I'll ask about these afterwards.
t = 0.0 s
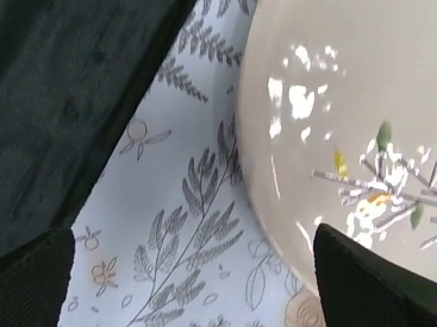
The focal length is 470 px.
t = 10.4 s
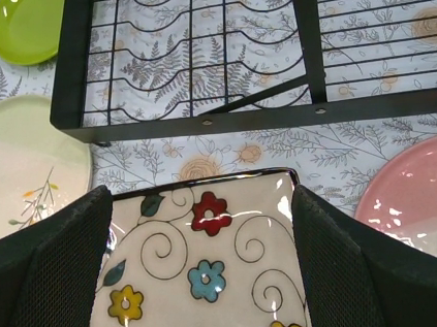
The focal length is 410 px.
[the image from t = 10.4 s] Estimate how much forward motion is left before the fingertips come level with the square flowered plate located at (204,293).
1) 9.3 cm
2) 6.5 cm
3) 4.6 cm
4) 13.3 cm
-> 3)
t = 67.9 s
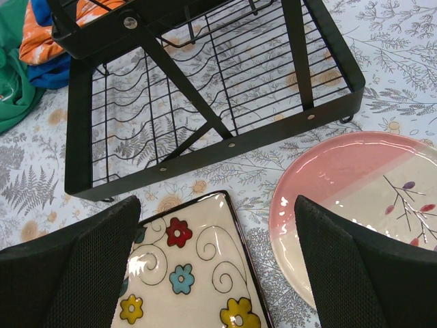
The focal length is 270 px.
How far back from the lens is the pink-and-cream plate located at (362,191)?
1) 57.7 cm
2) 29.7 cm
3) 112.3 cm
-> 2)
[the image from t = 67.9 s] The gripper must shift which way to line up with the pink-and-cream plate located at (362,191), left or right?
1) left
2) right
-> 2)
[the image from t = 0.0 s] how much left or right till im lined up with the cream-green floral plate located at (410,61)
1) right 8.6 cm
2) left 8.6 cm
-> 1)
